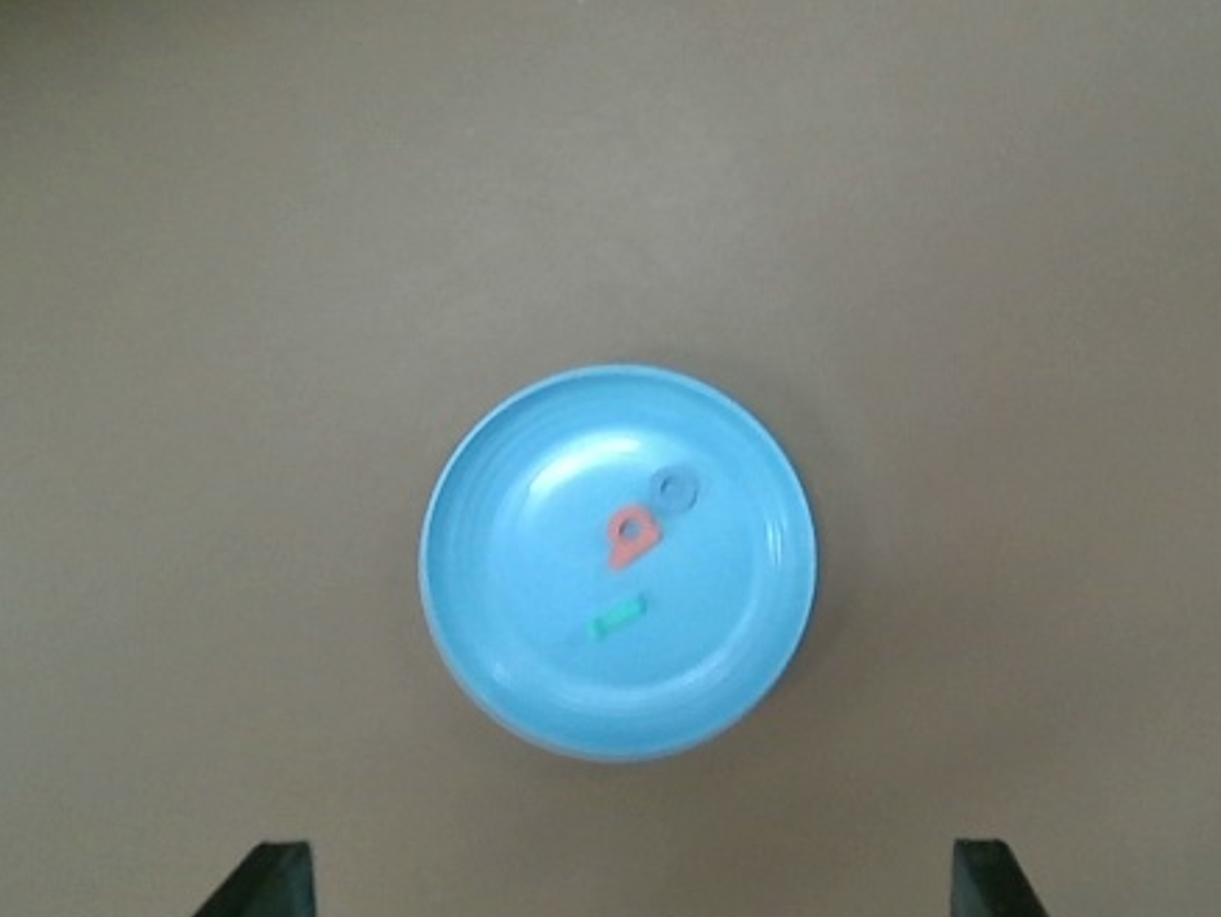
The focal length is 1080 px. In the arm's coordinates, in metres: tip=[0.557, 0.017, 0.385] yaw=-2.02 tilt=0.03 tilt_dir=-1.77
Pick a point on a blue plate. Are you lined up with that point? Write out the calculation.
Blue plate: pixel (620, 528)
Going straight down, the gripper lands at: (666, 515)
Error right in the image ≈ -0.024 m
Error up in the image ≈ -0.006 m
Image right, in the arm's axes = (cos(yaw), sin(yaw)) = (cos(-2.02), sin(-2.02)) = (-0.434, -0.901)
Image up, in the arm's axes = (-sin(yaw), cos(yaw)) = (0.901, -0.434)
Move = error right × image right + error up × image up = -0.024 × (-0.434, -0.901) + (-0.006) × (0.901, -0.434) = (0.005, 0.024) m
Target = tip + move = (0.557, 0.017) + (0.005, 0.024) = (0.562, 0.041) m
Length of the move = √(0.005² + 0.024²) = 0.025 m
Lined up (within 0.02 m)? 0.025 ≥ 0.02, so no
